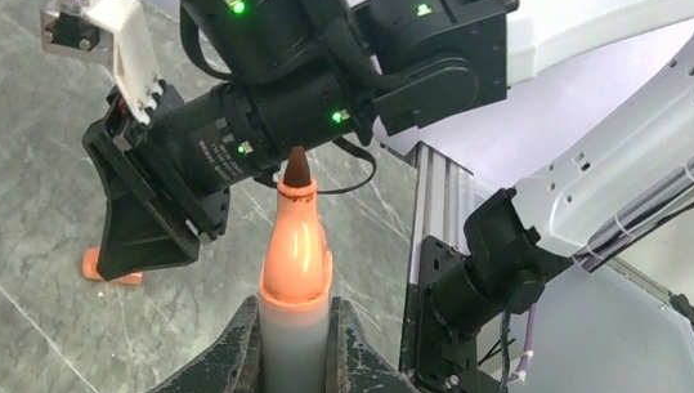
estimated depth of the spot at pixel (x=17, y=114): 45.0 centimetres
depth reading for the spot at pixel (x=383, y=8): 30.4 centimetres
dist the spot at pixel (x=403, y=287) to the spot at pixel (x=383, y=8): 32.8 centimetres
straight-line distance the spot at pixel (x=17, y=114) to the spot at pixel (x=115, y=223): 19.0 centimetres
sensor-to-spot at pixel (x=80, y=330) distance: 35.7 centimetres
direct distance the spot at pixel (x=37, y=5)–the spot at pixel (x=161, y=322): 36.5 centimetres
camera-to-spot at pixel (x=115, y=223) distance: 33.7 centimetres
more distant: the spot at pixel (x=161, y=322) or the spot at pixel (x=403, y=287): the spot at pixel (x=403, y=287)
